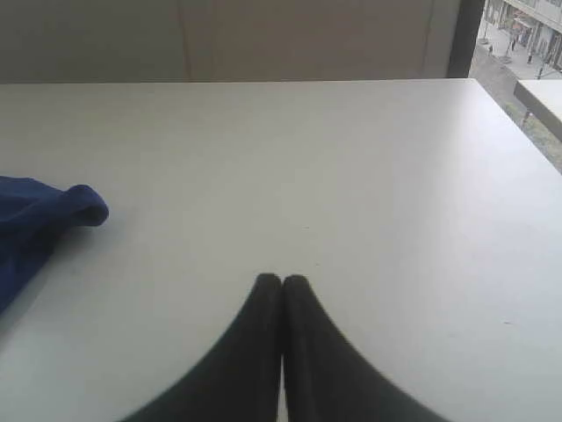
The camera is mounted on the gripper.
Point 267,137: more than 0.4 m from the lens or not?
yes

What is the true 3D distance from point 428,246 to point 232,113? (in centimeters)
35.9 cm

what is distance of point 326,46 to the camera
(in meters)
0.970 m

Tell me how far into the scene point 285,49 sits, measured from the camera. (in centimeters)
93.1 cm

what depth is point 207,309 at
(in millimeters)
333 mm

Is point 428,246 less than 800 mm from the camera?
yes

